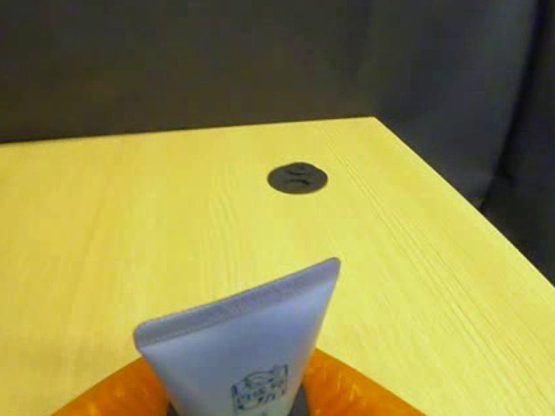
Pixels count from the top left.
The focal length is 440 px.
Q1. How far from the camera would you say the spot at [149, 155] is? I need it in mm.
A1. About 412 millimetres.

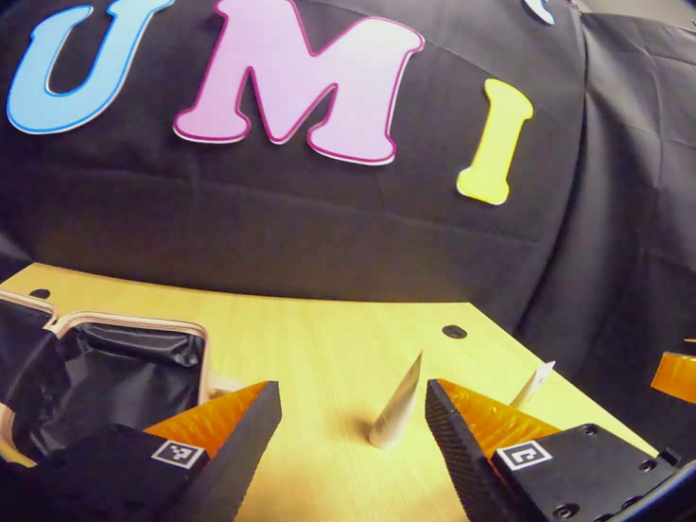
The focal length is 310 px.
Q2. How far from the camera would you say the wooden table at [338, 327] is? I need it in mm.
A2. About 560 millimetres.

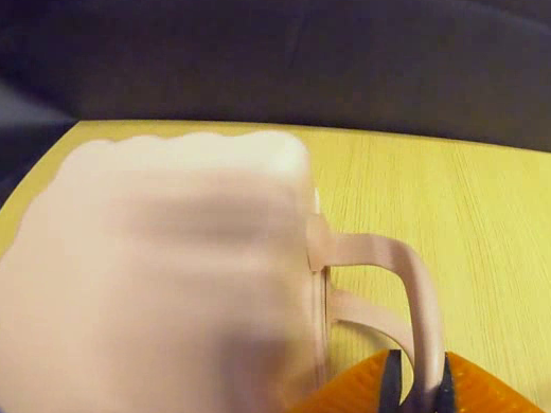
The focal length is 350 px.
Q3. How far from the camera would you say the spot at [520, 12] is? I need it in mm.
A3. About 235 millimetres.

